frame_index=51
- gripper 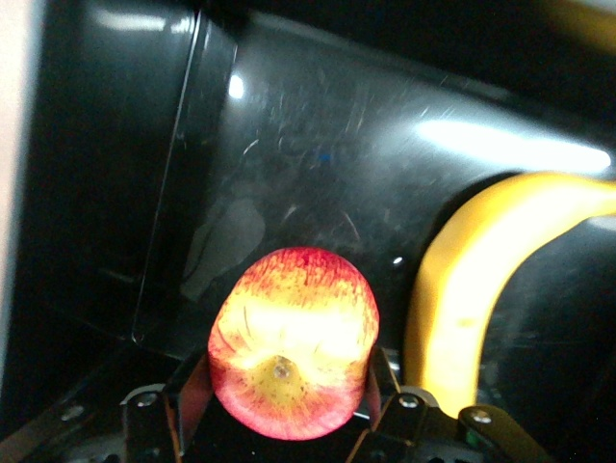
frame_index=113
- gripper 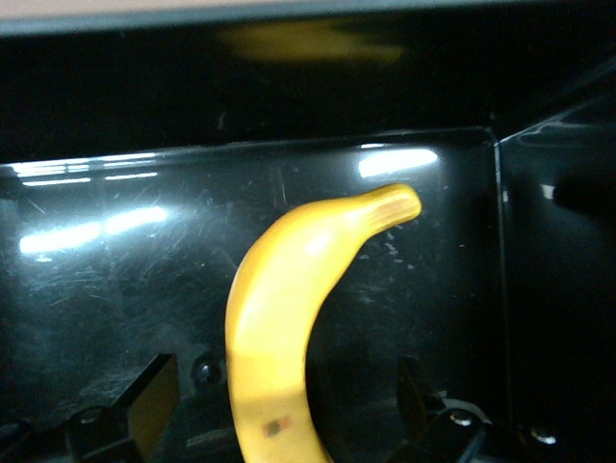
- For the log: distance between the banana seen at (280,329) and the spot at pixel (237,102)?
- Roughly 8.6 cm
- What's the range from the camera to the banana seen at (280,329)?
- Roughly 14.6 cm
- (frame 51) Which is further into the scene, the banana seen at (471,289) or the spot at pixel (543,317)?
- The spot at pixel (543,317)
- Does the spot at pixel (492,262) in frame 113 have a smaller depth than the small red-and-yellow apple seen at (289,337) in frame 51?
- No
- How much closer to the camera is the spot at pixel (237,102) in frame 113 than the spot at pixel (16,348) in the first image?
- 2.1 cm
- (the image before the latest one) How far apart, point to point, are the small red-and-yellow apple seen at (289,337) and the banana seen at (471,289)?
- Roughly 10.6 cm
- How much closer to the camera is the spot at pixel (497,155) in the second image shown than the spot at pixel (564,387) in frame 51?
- 5.8 cm
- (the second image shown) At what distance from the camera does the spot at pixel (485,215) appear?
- Roughly 18.3 cm
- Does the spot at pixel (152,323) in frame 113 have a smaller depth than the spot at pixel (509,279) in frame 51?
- Yes
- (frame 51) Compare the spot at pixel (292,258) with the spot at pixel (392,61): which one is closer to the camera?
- The spot at pixel (292,258)
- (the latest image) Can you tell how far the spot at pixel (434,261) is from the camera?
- Roughly 18.3 cm
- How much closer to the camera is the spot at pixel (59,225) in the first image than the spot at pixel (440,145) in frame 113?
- 2.9 cm
